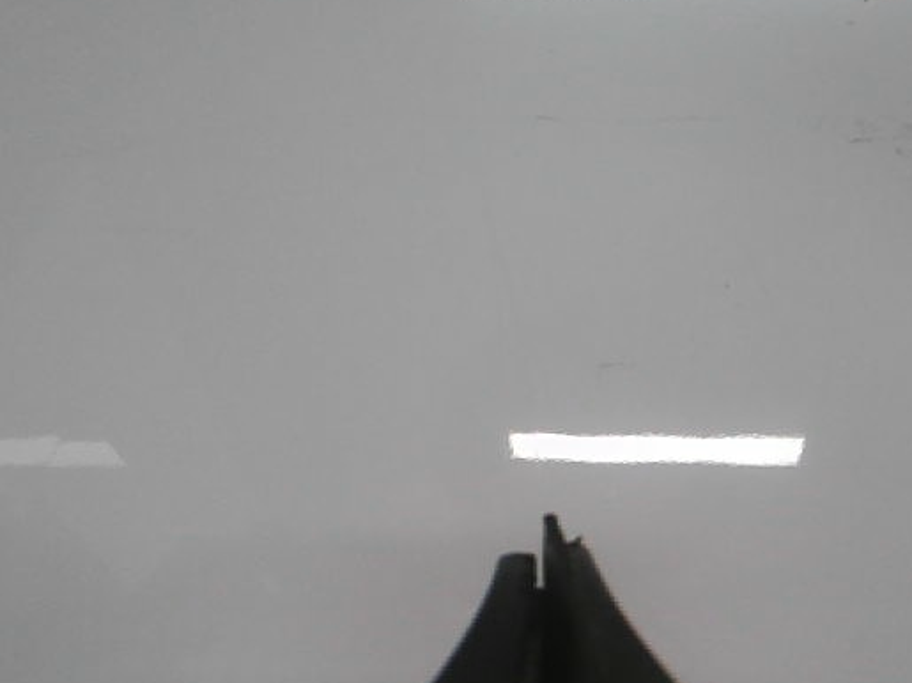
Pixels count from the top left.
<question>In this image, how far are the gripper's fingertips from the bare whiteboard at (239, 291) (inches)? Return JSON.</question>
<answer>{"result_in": 10.4}</answer>
